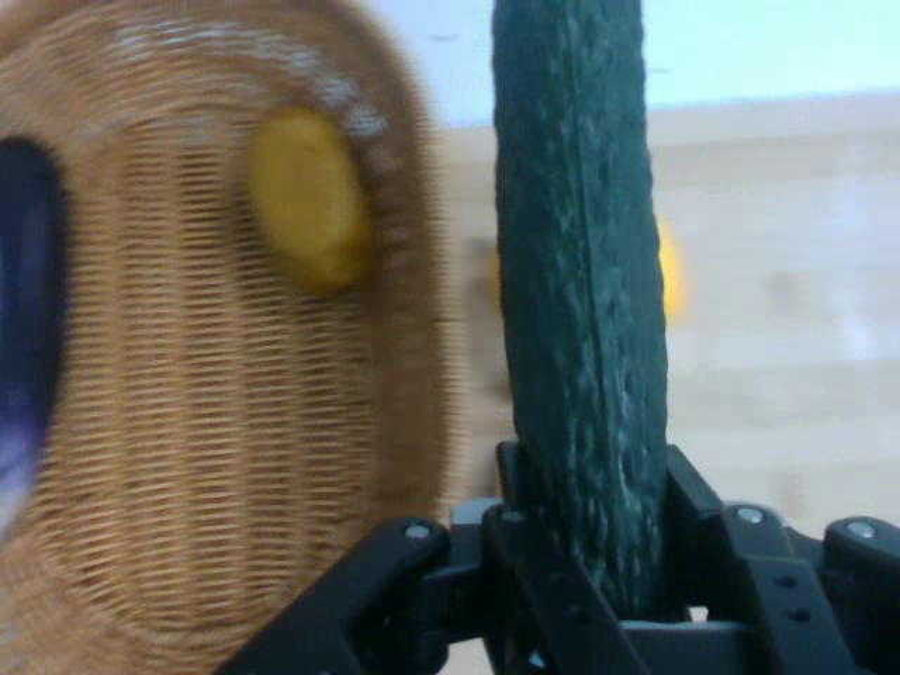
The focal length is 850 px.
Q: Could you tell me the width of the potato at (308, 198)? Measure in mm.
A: 49 millimetres
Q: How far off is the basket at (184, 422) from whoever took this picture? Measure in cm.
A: 41.6 centimetres
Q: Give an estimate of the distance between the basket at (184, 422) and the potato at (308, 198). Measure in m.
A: 0.128 metres
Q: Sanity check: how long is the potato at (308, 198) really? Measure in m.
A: 0.089 metres
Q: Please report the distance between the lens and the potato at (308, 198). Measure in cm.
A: 37.9 centimetres
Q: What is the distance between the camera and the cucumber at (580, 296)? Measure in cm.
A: 15.0 centimetres
